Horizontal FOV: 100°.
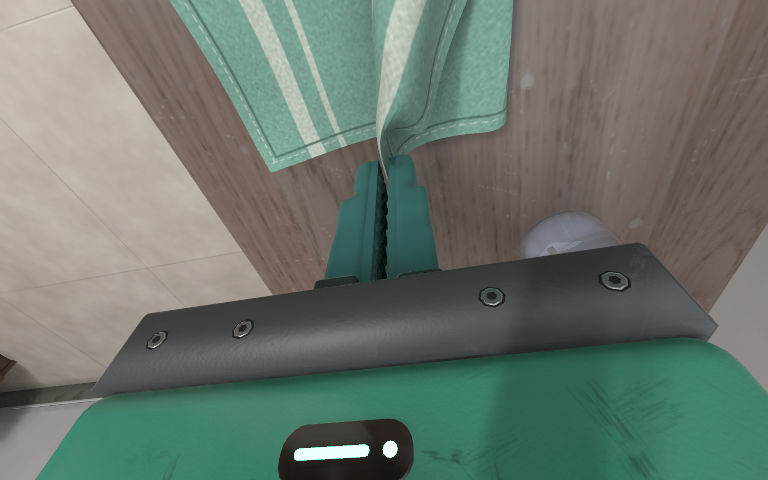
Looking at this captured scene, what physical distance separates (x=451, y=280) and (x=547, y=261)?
0.061 feet

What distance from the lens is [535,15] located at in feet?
0.523

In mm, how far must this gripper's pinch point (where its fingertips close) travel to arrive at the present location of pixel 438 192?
84

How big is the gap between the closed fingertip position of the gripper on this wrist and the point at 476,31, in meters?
0.080

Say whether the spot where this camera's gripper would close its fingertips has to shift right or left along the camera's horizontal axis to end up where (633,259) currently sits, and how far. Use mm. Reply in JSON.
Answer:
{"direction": "right", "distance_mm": 43}

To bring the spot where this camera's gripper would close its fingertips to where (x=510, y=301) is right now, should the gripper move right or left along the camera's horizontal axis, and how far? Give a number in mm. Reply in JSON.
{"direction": "right", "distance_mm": 21}

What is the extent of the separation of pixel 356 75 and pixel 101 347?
5.447 ft

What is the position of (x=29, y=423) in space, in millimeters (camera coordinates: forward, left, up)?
(1399, 1539, -797)

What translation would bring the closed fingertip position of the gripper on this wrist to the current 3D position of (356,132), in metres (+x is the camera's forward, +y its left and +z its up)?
(0.047, 0.019, 0.037)

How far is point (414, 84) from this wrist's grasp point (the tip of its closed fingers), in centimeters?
4.3

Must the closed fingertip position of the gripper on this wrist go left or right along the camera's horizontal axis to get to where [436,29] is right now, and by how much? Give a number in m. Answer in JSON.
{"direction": "right", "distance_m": 0.019}

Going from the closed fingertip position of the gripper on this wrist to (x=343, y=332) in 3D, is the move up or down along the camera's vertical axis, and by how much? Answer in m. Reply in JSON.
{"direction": "down", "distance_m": 0.046}

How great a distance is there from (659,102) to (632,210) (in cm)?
7.8

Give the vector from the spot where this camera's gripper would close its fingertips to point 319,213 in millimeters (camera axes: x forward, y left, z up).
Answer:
(89, 50, -9)

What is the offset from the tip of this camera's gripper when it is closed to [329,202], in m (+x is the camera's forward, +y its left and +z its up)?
(0.082, 0.041, -0.002)

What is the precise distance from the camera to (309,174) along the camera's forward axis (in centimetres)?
21.8

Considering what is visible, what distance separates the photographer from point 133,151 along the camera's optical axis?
0.747 m

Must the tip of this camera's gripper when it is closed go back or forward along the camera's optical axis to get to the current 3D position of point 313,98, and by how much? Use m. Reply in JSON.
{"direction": "forward", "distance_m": 0.036}

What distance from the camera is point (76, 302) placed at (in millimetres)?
1109

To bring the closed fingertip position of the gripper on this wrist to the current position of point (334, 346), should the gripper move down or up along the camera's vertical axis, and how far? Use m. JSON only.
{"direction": "down", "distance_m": 0.048}
